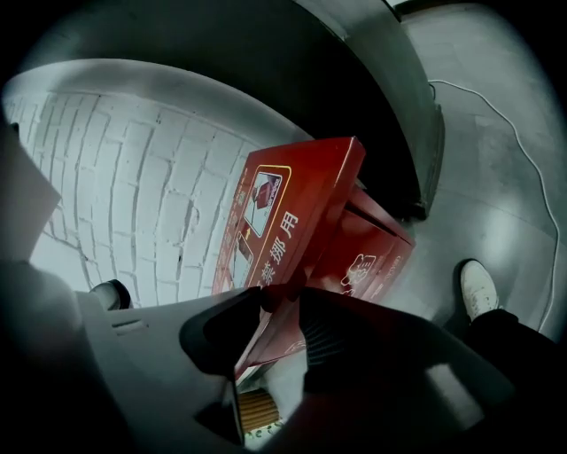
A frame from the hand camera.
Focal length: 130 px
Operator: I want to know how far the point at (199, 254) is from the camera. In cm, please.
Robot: 30.5 centimetres
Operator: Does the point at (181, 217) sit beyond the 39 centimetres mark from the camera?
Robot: no
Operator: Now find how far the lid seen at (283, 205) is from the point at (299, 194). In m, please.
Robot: 0.017 metres
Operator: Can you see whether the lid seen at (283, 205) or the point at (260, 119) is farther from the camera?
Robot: the point at (260, 119)
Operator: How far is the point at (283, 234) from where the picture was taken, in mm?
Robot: 95 millimetres
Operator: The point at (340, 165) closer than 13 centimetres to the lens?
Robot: yes
